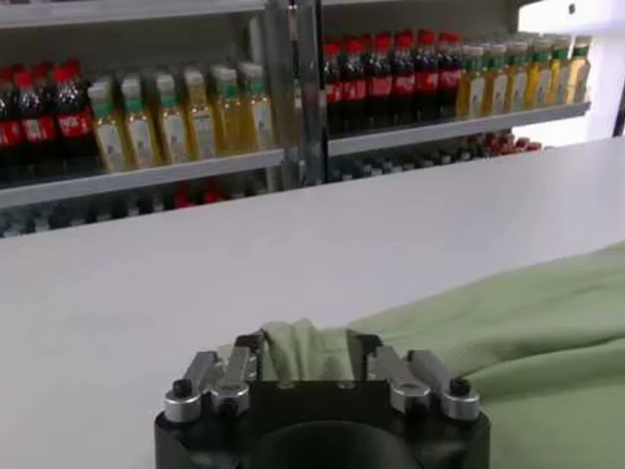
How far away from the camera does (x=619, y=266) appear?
34.8cm

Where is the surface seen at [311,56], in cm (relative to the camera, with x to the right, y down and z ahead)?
(-0.4, -37.6, 89.9)

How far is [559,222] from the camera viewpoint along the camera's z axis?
0.436 m

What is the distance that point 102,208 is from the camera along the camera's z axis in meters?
1.166

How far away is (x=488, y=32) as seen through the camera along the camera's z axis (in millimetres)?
1554

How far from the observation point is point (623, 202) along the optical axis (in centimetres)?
47.6

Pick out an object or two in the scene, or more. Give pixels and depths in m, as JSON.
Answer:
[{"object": "shirt", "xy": [537, 331], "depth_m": 0.259}]

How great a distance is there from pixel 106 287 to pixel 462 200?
391mm

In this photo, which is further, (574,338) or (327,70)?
(327,70)

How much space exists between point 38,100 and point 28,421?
0.859m

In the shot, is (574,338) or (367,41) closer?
(574,338)

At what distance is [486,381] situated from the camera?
0.761 feet

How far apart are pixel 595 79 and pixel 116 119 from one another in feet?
6.938

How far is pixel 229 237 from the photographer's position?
43.3 cm

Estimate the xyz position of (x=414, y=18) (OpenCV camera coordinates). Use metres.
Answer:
(0.333, -0.710, 1.417)

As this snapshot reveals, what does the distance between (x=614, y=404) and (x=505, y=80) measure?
3.910ft

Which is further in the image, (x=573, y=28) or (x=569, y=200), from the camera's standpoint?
(x=573, y=28)

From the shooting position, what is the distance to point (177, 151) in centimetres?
98.8
